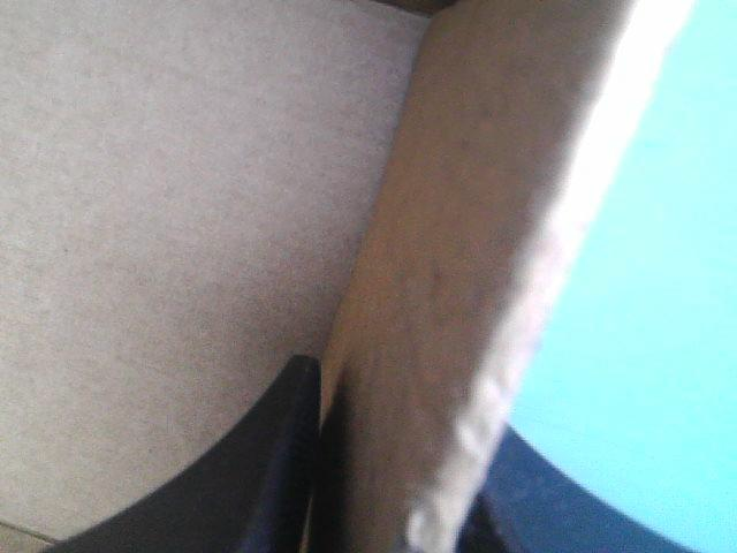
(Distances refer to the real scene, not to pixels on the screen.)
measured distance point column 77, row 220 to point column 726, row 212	165 millimetres
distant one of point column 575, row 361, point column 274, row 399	point column 575, row 361
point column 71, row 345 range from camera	158 millimetres
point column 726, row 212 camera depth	143 millimetres
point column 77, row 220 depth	150 millimetres
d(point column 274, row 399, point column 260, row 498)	29 millimetres
